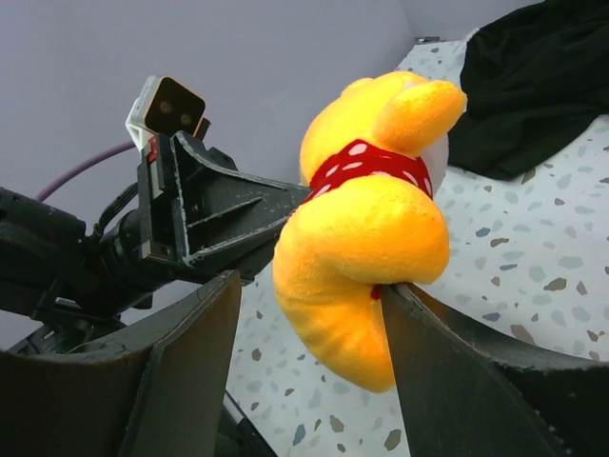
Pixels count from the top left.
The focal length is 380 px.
distance from fingertips to the black garment at column 536, row 71 (centimetres): 44.2
the matching orange toy at column 368, row 228 lateral offset from jaws (centimetres; positive means left): -2.0
the matching orange toy at column 368, row 228 camera depth (centimetres): 12.6
